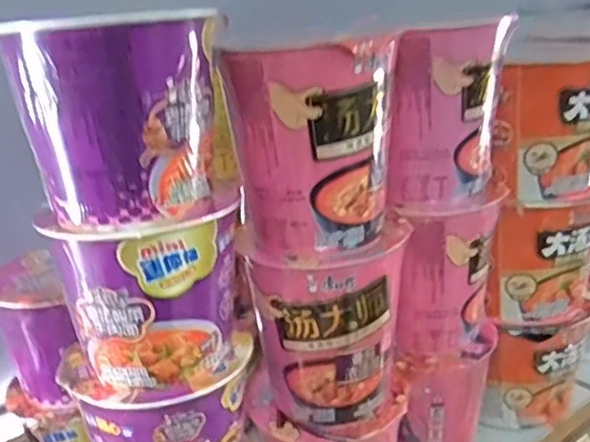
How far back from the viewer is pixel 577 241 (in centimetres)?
52.6

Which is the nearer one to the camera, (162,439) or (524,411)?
(162,439)

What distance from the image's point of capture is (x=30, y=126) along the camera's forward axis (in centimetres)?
31.2

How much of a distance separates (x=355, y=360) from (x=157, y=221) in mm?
158

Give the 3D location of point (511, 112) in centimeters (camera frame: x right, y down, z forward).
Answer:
(15.6, -7.8, 48.6)

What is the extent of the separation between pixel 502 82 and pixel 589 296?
0.224 meters

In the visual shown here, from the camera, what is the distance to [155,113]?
0.299 metres

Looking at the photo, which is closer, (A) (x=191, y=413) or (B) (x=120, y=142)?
(B) (x=120, y=142)

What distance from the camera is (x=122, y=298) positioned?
0.327m

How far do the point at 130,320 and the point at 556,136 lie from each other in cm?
33.3

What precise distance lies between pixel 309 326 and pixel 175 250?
0.344ft

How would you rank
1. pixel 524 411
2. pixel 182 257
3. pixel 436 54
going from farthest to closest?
pixel 524 411 > pixel 436 54 > pixel 182 257

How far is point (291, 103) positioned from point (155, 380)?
0.159 m

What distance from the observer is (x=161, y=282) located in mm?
326

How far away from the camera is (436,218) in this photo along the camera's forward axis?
0.444 metres

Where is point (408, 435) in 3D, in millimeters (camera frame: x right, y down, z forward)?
(86, 163, 511)

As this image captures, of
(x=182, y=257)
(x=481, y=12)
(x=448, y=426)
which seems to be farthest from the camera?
(x=481, y=12)

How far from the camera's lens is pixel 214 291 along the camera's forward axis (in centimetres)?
35.8

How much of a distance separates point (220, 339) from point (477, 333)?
226mm

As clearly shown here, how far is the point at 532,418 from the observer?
585 mm

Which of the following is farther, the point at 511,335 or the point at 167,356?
the point at 511,335

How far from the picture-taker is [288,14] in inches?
63.77

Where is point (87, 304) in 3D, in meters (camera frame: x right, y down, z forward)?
(-0.104, 0.042, 0.334)
